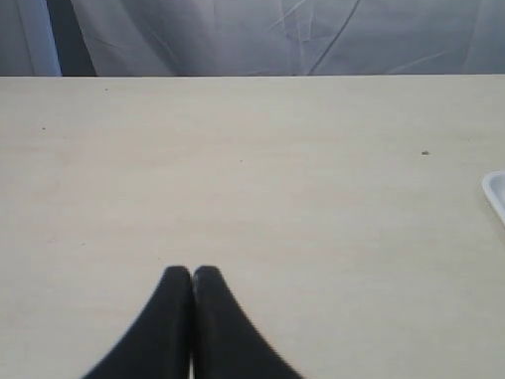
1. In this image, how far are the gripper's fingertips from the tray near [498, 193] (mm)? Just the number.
395
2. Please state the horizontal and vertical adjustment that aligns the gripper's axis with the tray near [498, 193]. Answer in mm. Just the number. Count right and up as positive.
[260, -93]
